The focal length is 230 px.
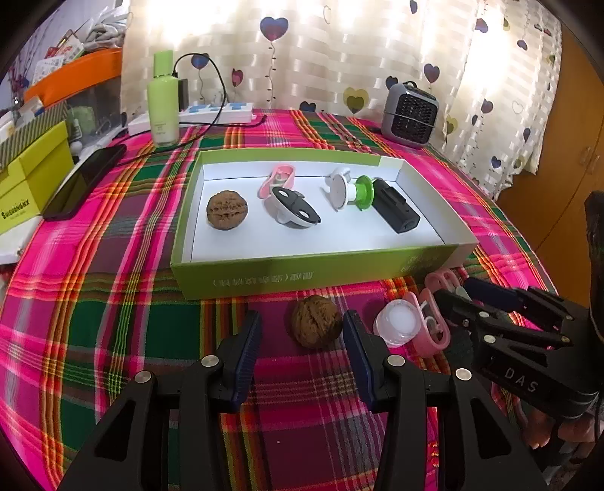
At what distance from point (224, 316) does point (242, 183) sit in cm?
14.3

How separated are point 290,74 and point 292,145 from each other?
0.939ft

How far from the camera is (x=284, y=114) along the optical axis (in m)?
0.427

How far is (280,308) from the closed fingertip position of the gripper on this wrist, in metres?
0.018

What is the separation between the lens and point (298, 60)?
0.390 metres

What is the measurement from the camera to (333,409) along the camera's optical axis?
0.345 ft

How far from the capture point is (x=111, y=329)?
0.357 ft

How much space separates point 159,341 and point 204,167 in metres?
0.171

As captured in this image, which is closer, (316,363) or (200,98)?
(316,363)

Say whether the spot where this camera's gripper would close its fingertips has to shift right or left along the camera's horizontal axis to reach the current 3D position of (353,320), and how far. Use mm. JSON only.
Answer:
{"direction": "right", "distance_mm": 24}

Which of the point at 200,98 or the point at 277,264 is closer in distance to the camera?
the point at 277,264

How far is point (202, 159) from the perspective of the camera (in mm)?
202

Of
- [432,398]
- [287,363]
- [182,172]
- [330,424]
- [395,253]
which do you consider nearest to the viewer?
[432,398]

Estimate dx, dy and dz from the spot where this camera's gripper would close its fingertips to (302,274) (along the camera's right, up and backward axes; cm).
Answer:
(0.1, 2.4, -0.7)

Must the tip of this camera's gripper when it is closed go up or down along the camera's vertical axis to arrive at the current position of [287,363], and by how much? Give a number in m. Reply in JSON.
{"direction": "down", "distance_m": 0.025}

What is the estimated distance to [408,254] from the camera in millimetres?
147

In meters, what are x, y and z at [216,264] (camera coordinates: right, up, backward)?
(-0.044, -0.004, -0.114)

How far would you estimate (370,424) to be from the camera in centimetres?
10.0

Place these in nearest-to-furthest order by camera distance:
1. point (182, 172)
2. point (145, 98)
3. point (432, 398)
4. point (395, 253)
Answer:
point (432, 398), point (395, 253), point (182, 172), point (145, 98)

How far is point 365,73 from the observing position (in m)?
0.439

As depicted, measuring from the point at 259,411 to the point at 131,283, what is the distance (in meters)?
0.122

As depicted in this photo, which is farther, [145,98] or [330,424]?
[145,98]

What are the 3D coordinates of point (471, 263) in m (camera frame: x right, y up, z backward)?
(0.179, -0.007, -0.199)

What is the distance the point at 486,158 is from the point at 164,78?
102.7 cm

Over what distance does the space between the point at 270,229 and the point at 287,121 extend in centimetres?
31.8

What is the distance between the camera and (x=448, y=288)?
0.500 ft

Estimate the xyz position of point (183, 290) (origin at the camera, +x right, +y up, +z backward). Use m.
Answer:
(-0.070, -0.020, -0.124)
